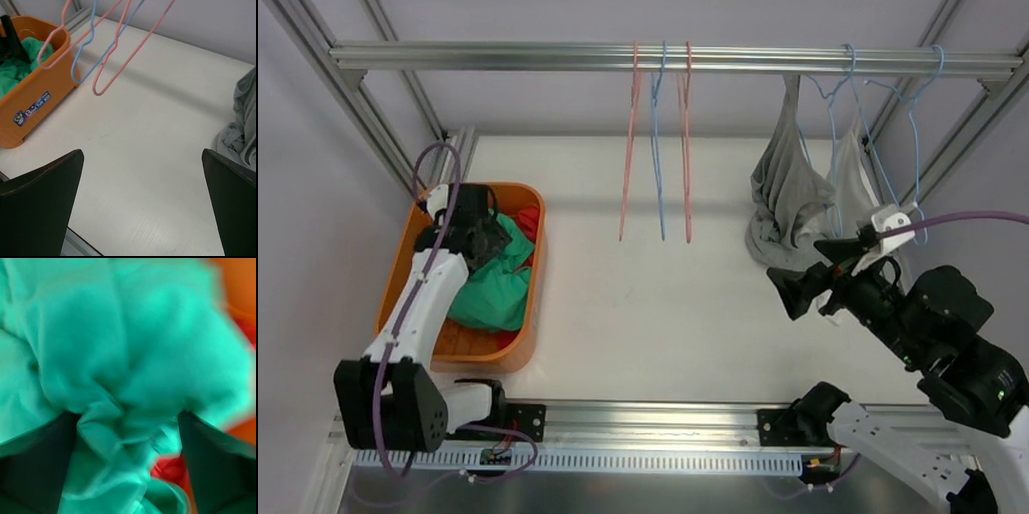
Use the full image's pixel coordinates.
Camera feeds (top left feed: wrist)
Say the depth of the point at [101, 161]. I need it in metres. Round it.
Somewhere near 0.56 m.
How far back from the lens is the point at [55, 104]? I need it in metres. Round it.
Around 0.66 m.
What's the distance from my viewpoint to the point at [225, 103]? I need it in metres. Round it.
0.60 m.
